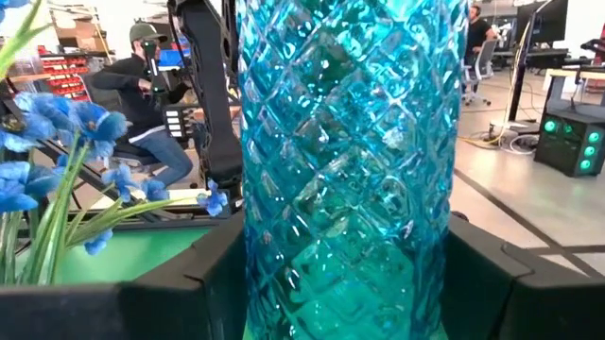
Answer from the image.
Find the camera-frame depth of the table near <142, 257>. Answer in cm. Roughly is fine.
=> roughly 51 cm
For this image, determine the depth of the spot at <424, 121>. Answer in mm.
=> roughly 67 mm
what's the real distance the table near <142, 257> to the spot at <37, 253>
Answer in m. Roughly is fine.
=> roughly 0.39 m
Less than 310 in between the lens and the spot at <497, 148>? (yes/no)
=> yes
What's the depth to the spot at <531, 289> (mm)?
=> roughly 53 mm
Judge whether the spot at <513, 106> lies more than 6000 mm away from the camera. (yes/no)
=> no
